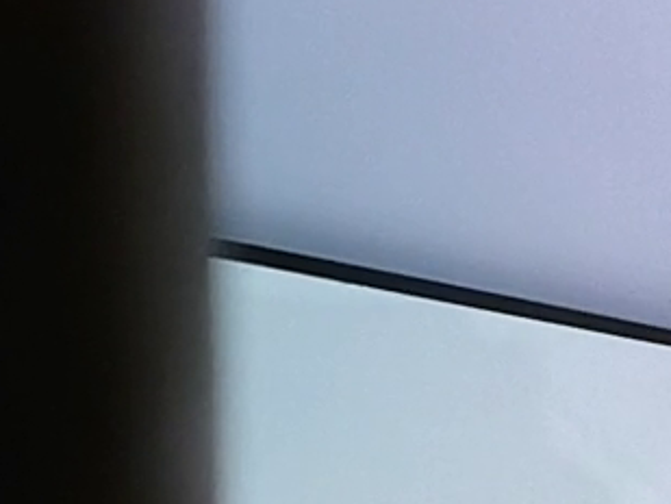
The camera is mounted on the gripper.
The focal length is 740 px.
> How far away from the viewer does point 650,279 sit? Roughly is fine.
That's 58 cm.
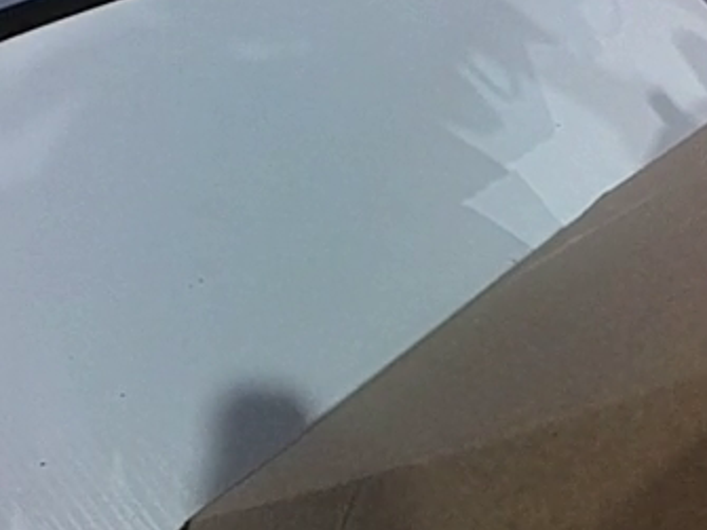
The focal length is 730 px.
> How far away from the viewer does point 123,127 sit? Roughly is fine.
That's 32 cm.
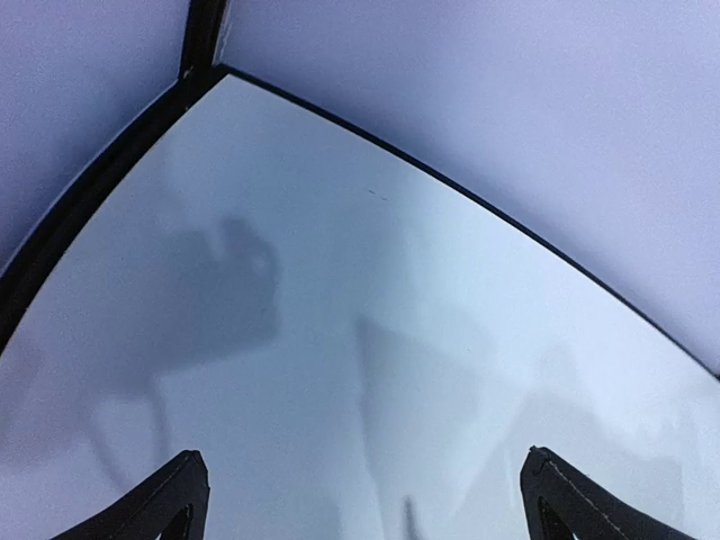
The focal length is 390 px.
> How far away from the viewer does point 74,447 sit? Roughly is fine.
That's 17 cm.
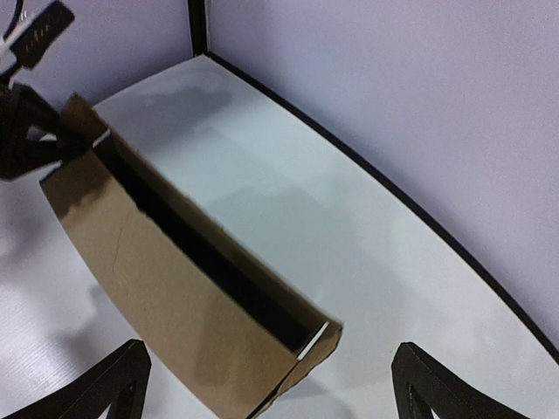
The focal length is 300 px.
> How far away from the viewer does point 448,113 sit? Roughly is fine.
That's 34 cm.
